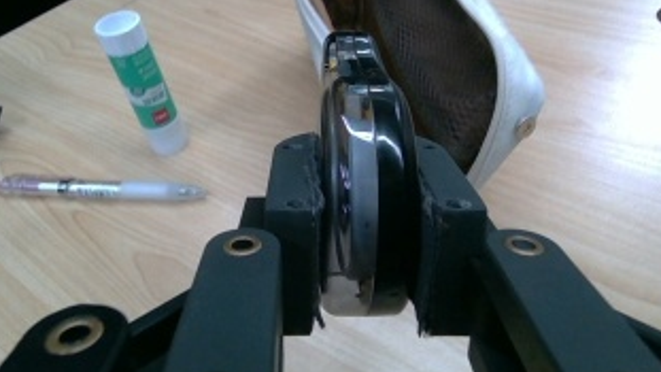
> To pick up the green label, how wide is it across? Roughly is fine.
2 cm
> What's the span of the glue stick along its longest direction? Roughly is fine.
10 cm
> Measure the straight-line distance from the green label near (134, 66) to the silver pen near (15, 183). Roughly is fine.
12 cm
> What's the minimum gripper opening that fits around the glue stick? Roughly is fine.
2 cm
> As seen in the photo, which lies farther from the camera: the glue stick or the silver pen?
the silver pen
